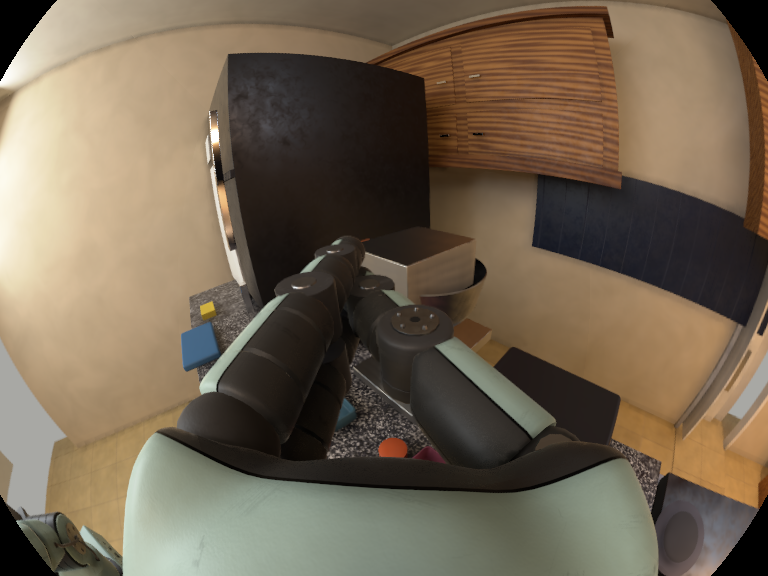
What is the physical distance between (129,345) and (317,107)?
6.233 ft

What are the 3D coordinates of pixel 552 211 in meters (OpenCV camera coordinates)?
(1.076, -0.488, 1.391)

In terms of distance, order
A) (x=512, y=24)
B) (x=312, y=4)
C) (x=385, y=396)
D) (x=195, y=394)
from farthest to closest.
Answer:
1. (x=195, y=394)
2. (x=312, y=4)
3. (x=512, y=24)
4. (x=385, y=396)

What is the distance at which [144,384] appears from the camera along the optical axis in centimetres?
129.3

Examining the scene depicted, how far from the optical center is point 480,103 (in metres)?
1.166

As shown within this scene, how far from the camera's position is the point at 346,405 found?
573mm

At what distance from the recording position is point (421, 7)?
1068 mm

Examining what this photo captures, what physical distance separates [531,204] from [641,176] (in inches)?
31.42

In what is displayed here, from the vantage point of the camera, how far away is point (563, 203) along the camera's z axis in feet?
4.306

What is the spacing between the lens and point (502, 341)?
2.086 metres

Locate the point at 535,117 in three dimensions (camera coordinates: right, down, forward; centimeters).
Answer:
(76.4, -86.0, 97.4)

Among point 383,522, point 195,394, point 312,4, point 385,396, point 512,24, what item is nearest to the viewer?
point 383,522

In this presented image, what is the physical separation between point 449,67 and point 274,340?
5.934ft

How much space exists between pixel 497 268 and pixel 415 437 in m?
1.701

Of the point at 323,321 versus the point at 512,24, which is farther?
the point at 512,24

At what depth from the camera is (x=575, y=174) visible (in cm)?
91.2

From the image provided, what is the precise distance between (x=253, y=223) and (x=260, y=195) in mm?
104

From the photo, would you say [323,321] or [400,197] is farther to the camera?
[400,197]

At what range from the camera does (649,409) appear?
1.075m

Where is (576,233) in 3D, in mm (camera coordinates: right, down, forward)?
(1201, -340, 1310)

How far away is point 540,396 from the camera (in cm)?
36.6

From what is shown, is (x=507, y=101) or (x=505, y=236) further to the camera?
(x=505, y=236)

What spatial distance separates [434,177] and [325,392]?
2.249m
